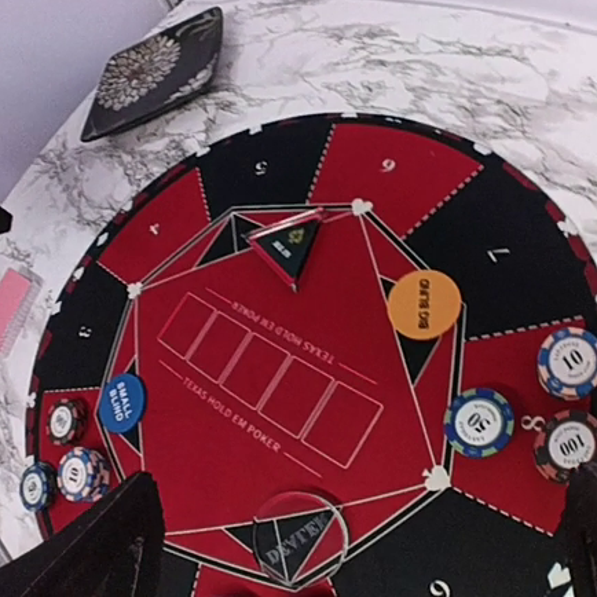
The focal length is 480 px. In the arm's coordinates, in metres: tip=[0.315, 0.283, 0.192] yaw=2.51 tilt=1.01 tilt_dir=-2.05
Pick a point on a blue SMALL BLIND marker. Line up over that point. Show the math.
Blue SMALL BLIND marker: at (121, 405)
Going straight down, the gripper lands at: (439, 509)
Error right in the picture ≈ -0.236 m
Error up in the picture ≈ 0.072 m
Picture right, in the arm's axes = (cos(yaw), sin(yaw)) = (cos(2.51), sin(2.51)) = (-0.807, 0.590)
Picture up, in the arm's axes = (-sin(yaw), cos(yaw)) = (-0.590, -0.807)
Move = error right · picture right + error up · picture up = -0.236 · (-0.807, 0.590) + 0.072 · (-0.590, -0.807) = (0.148, -0.197) m
Goal = tip + move = (0.315, 0.283) + (0.148, -0.197) = (0.463, 0.086) m
Length of the move = √(0.148² + (-0.197)²) = 0.246 m
Lined up before the move (within 0.02 m)? 0.246 ≥ 0.02, so no
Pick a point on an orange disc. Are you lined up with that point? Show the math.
Orange disc: at (424, 300)
Going straight down, the gripper lands at: (439, 509)
Error right in the picture ≈ 0.000 m
Error up in the picture ≈ 0.132 m
Picture right, in the arm's axes = (cos(yaw), sin(yaw)) = (cos(2.51), sin(2.51)) = (-0.807, 0.590)
Picture up, in the arm's axes = (-sin(yaw), cos(yaw)) = (-0.590, -0.807)
Move = error right · picture right + error up · picture up = 0.000 · (-0.807, 0.590) + 0.132 · (-0.590, -0.807) = (-0.078, -0.107) m
Goal = tip + move = (0.315, 0.283) + (-0.078, -0.107) = (0.237, 0.176) m
Length of the move = √((-0.078)² + (-0.107)²) = 0.132 m
Lined up (within 0.02 m)? 0.132 ≥ 0.02, so no
